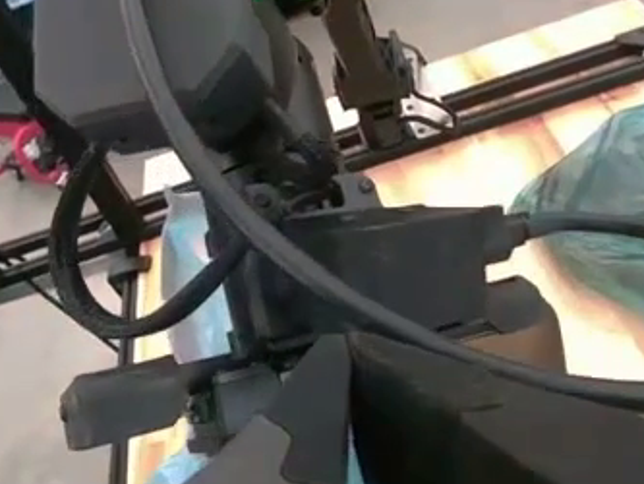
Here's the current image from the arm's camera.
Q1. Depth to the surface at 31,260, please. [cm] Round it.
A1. 88 centimeters

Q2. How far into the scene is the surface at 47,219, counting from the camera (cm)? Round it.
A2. 228 centimeters

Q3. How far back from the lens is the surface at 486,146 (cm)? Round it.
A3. 80 centimeters

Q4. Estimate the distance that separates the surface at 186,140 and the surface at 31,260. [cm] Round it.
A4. 81 centimeters

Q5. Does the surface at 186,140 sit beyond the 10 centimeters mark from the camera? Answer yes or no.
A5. yes

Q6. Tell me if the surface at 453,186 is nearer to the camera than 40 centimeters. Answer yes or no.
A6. no

